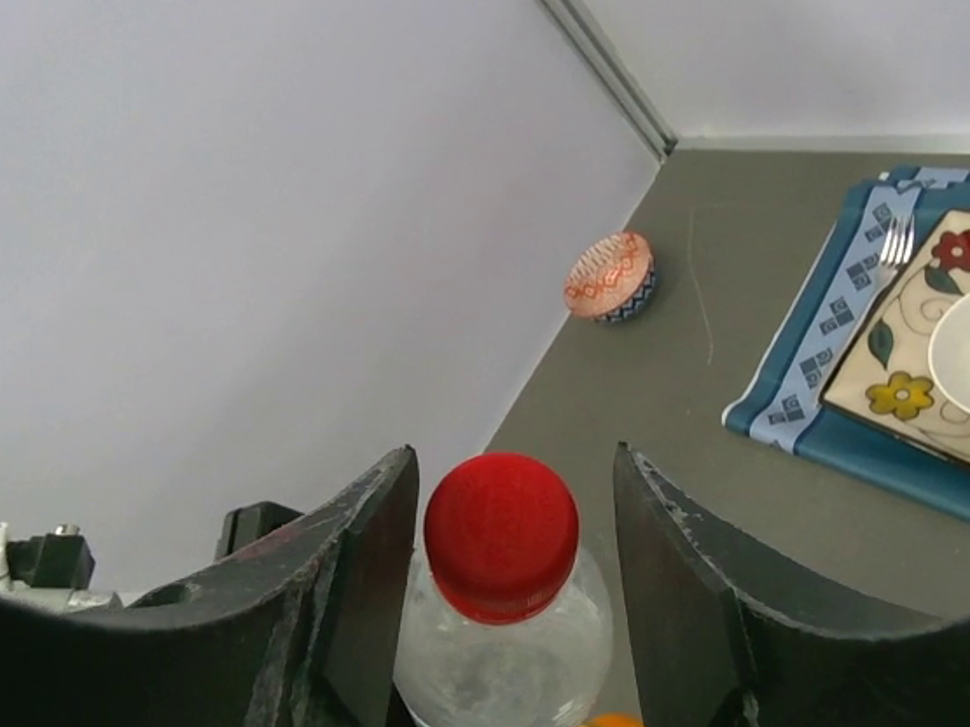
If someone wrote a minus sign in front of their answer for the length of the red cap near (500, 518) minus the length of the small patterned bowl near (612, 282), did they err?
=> No.
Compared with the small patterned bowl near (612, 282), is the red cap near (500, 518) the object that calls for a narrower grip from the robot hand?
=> Yes.
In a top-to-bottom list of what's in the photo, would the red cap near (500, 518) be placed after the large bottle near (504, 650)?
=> No.
